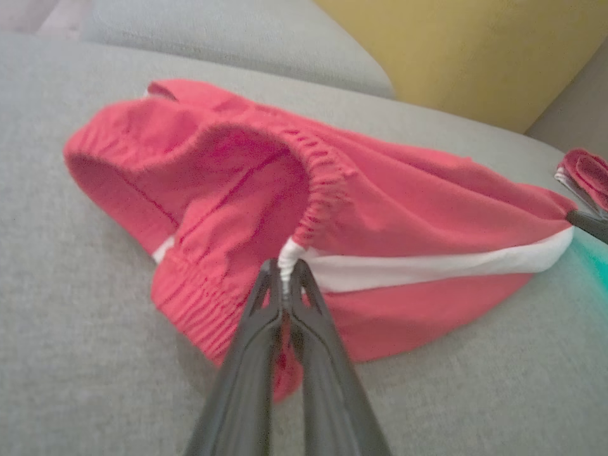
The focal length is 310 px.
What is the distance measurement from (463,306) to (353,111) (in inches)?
8.81

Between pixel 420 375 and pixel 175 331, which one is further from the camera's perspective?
pixel 420 375

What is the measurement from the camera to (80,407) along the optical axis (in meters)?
0.091

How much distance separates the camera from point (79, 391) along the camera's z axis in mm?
94

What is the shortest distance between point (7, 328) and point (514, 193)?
0.944 ft

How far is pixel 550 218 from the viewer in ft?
0.817

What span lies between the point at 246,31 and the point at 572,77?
65.5cm

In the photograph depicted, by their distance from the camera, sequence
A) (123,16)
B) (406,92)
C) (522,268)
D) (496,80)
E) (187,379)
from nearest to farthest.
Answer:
(187,379)
(522,268)
(123,16)
(496,80)
(406,92)

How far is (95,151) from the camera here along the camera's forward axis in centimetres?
11.8

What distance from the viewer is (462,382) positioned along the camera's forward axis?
148 millimetres

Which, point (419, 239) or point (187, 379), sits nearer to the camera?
point (187, 379)

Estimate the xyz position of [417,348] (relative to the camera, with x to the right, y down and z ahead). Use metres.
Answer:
(0.055, 0.059, 0.151)

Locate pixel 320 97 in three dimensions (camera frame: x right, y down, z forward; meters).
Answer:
(0.017, -0.134, 0.325)

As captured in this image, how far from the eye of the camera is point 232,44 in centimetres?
47.2

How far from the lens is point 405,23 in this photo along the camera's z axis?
2.196 ft

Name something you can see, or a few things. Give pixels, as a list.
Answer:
- elastic waistband [322, 184]

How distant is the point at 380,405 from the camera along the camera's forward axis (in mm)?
127

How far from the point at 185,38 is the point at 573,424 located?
56.4cm
